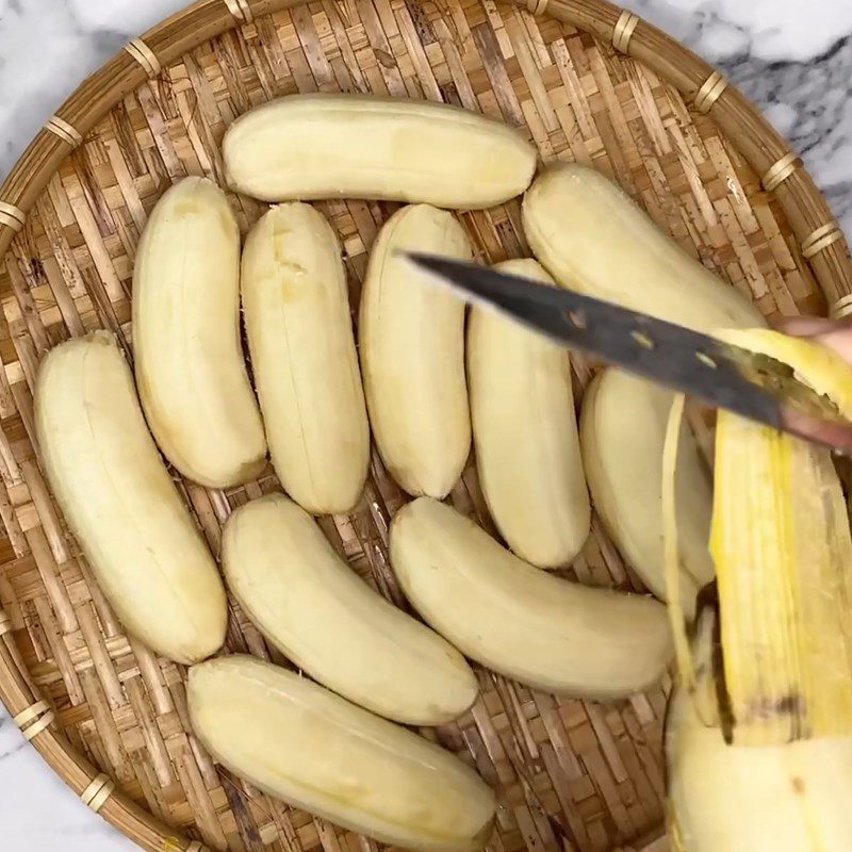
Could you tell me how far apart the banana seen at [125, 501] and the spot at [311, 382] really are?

~71 mm

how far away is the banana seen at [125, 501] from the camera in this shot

~491 mm

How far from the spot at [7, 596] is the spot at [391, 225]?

~175 mm

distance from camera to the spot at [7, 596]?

~504 mm

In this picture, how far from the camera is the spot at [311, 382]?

~494 mm

